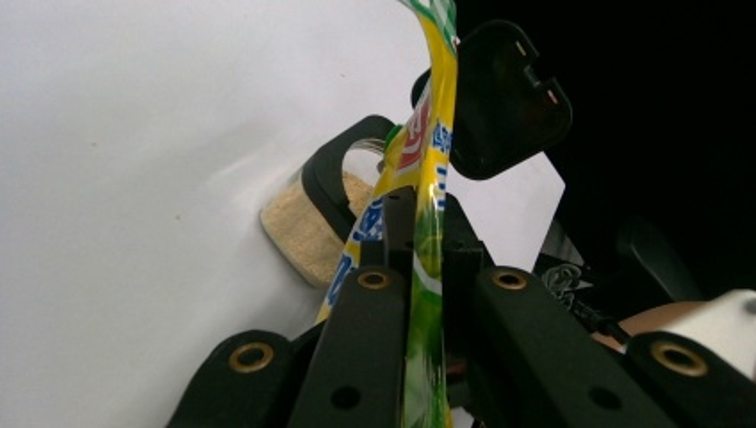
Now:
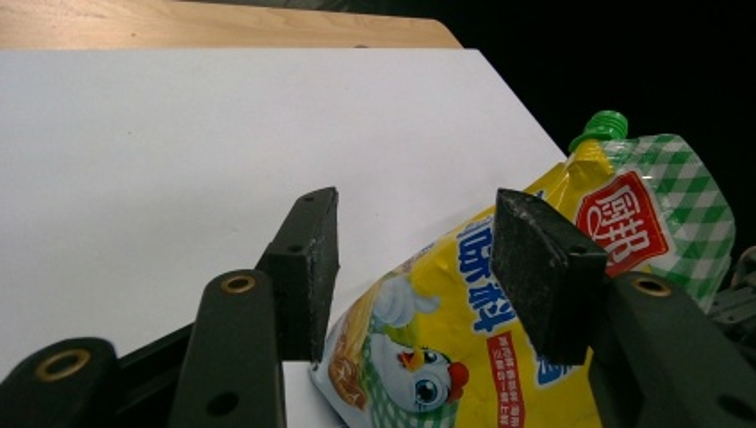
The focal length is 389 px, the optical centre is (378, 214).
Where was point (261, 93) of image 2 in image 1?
out of view
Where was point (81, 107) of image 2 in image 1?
out of view
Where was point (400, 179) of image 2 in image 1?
[146, 77]
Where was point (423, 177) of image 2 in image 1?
[194, 68]
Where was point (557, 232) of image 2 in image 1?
on the gripper
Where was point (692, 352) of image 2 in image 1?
on the gripper
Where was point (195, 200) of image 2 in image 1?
out of view
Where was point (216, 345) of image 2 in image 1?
on the gripper
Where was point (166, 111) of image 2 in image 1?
out of view
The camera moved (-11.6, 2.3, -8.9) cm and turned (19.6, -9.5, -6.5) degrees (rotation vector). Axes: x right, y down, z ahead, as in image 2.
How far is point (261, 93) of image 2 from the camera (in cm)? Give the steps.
Match in image 1: out of view, so can't triangulate
Estimated depth: about 33.1 cm
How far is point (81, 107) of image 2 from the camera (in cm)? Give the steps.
Match in image 1: out of view, so can't triangulate
Estimated depth: about 24.4 cm
